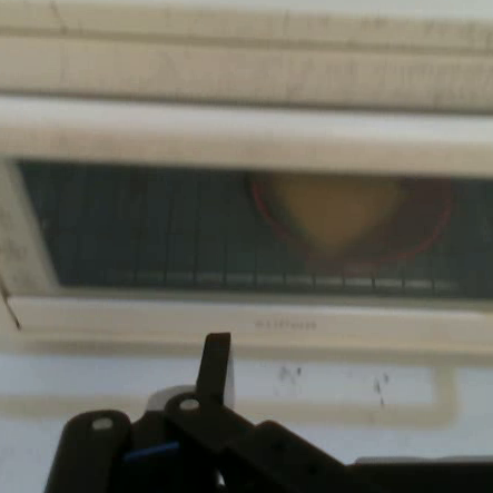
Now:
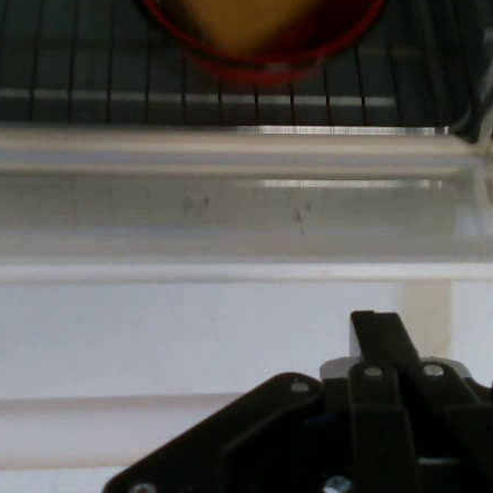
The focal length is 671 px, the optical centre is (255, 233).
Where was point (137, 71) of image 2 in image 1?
[246, 256]
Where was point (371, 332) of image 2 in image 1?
on the gripper
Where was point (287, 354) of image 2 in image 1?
out of view
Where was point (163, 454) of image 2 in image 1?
on the gripper
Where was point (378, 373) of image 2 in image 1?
on the gripper
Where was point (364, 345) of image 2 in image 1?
on the gripper
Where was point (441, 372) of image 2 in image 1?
on the gripper
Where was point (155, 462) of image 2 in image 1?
on the gripper
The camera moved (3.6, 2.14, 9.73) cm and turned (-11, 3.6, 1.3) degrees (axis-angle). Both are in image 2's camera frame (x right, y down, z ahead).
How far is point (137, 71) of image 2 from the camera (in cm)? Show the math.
Same point in image 1: (246, 256)
Lens distortion: small
Corrected for the turn = (246, 256) rotated by (11, -3.6, -1.3) degrees = (202, 127)
Parallax in x = 202 - 137 = 65 px
Pixels from centre = 202 - 255 = -53 px
Depth = (focal length * move right - pixels from centre * move ahead) / parallax = (671 * 3.6 - (-53) * 9.73) / 65 = (2415.6 - (-515.69)) / 65 = 2931.29 / 65 = 45.1 cm
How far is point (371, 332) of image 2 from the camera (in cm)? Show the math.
Same point in image 1: it moves with the camera, so can't triangulate
Depth by eye ~ 15.8 cm
